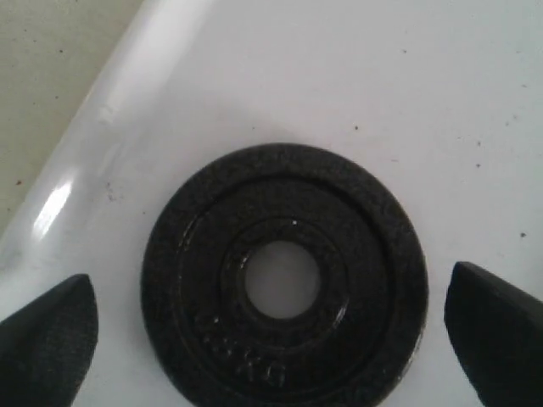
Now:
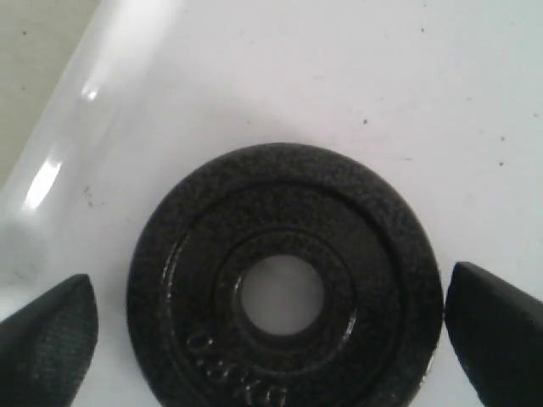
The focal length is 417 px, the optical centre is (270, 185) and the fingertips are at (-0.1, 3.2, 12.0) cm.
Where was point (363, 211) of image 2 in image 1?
[354, 202]
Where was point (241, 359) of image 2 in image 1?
[244, 337]
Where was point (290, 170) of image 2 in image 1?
[290, 164]
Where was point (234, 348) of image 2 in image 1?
[238, 326]
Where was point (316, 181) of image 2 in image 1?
[312, 175]
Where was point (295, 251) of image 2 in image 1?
[294, 236]
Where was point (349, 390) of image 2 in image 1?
[343, 367]
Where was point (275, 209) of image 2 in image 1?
[276, 200]
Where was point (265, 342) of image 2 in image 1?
[266, 320]
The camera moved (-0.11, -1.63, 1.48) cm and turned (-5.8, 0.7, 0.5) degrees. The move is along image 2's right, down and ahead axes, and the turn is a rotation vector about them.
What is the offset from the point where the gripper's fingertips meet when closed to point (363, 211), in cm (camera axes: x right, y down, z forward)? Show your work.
Same point in image 1: (354, 202)
Lens distortion: small
Without the rotation = (354, 202) rotated by (5.8, -0.7, -0.5) degrees = (349, 159)
Disparity in y = 159 - 211 = -52 px
Pixels from centre = 159 - 185 = -26 px
Depth = (focal length × move down - pixels from centre × move ahead) / disparity = (417 × (-1.63) - (-26) × 1.48) / (-52) = (-679.71 - (-38.48)) / (-52) = -641.23 / (-52) = 12.3 cm
Right of the camera = (x - centre x) × depth / focal length = (363 - 270) × 12.3 / 417 = 2.7 cm
Down from the camera = (y - centre y) × depth / focal length = (211 - 185) × 12.3 / 417 = 0.8 cm
Offset = (right, down, depth) - fingertips = (2.7, 0.8, 12.3) - (-0.1, 3.2, 12.0) = (2.8, -2.4, 0.3) cm
Between the fingers? no
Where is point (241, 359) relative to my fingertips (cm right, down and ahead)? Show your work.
Same point in image 1: (244, 337)
Lens distortion: small
Without the rotation = (244, 337) rotated by (5.8, -0.7, -0.5) degrees = (241, 291)
Disparity in y = 291 - 359 = -68 px
Pixels from centre = 291 - 185 = 106 px
Depth = (focal length × move down - pixels from centre × move ahead) / disparity = (417 × (-1.63) - 106 × 1.48) / (-68) = (-679.71 - 156.88) / (-68) = -836.59 / (-68) = 12.3 cm
Right of the camera = (x - centre x) × depth / focal length = (241 - 270) × 12.3 / 417 = -0.9 cm
Down from the camera = (y - centre y) × depth / focal length = (359 - 185) × 12.3 / 417 = 5.1 cm
Offset = (right, down, depth) - fingertips = (-0.9, 5.1, 12.3) - (-0.1, 3.2, 12.0) = (-0.8, 1.9, 0.3) cm
Between the fingers? no
